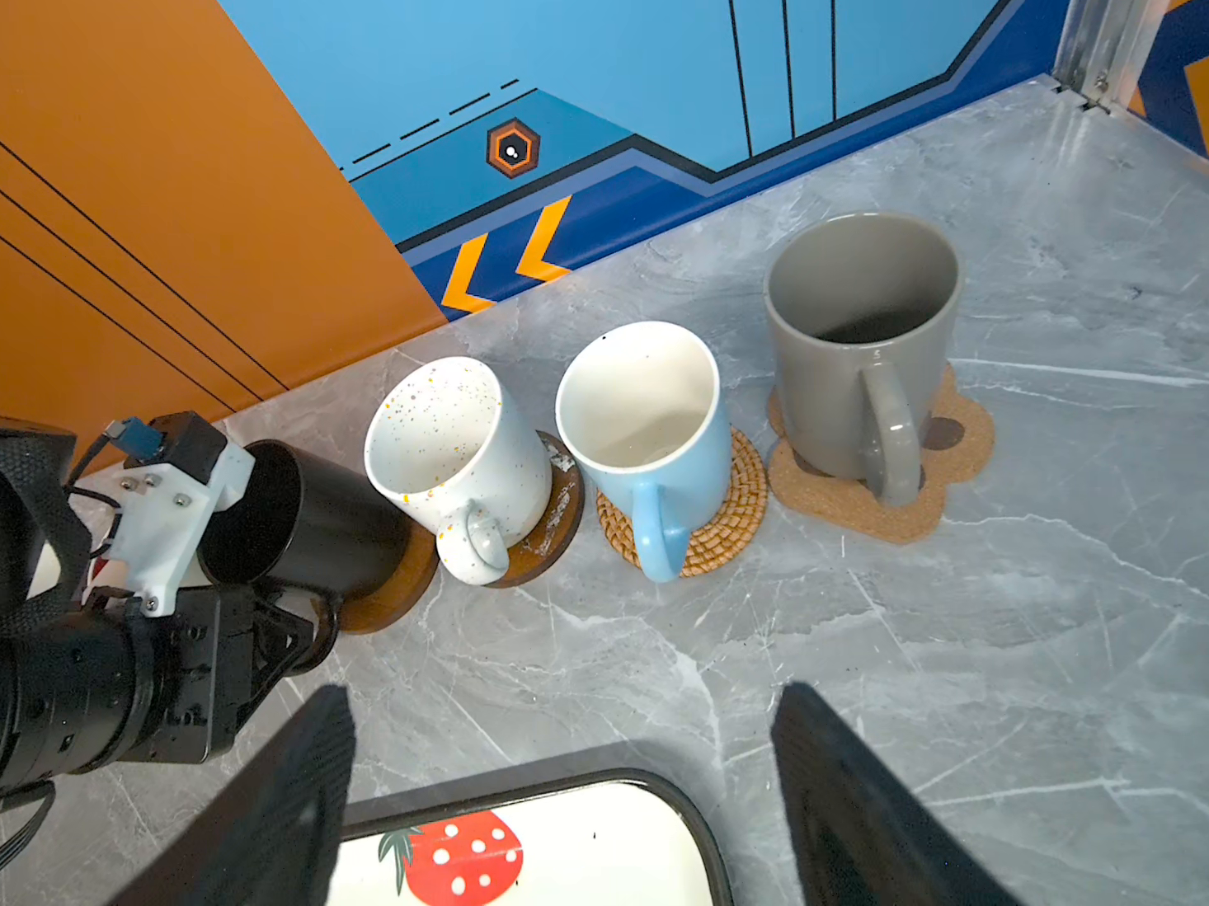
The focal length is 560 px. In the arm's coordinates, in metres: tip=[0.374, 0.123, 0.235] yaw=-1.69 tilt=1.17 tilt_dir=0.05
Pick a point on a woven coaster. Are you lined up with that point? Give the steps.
Woven coaster: at (724, 537)
Going straight down, the gripper lands at: (746, 807)
Offset right in the picture ~ 0.013 m, after correcting for the viewing angle (in raw pixels, the point is left of the landing spot)
Offset up in the picture ~ 0.121 m
Picture right, in the arm's axes = (cos(yaw), sin(yaw)) = (cos(-1.69), sin(-1.69)) = (-0.119, -0.993)
Picture up, in the arm's axes = (-sin(yaw), cos(yaw)) = (0.993, -0.119)
Move = offset right * picture right + offset up * picture up = 0.013 * (-0.119, -0.993) + 0.121 * (0.993, -0.119) = (0.119, -0.027) m
Target = tip + move = (0.374, 0.123) + (0.119, -0.027) = (0.493, 0.096) m
Length of the move = sqrt(0.119**2 + (-0.027)**2) = 0.122 m
Lined up (within 0.02 m)? 0.122 >= 0.02, so no
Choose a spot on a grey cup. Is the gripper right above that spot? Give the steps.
Grey cup: at (867, 275)
Going straight down, the gripper lands at: (746, 807)
Offset right in the picture ~ 0.113 m
Offset up in the picture ~ 0.196 m
Picture right, in the arm's axes = (cos(yaw), sin(yaw)) = (cos(-1.69), sin(-1.69)) = (-0.119, -0.993)
Picture up, in the arm's axes = (-sin(yaw), cos(yaw)) = (0.993, -0.119)
Move = offset right * picture right + offset up * picture up = 0.113 * (-0.119, -0.993) + 0.196 * (0.993, -0.119) = (0.181, -0.136) m
Target = tip + move = (0.374, 0.123) + (0.181, -0.136) = (0.555, -0.013) m
Length of the move = sqrt(0.181**2 + (-0.136)**2) = 0.226 m
Lined up (within 0.02 m)? 0.226 >= 0.02, so no
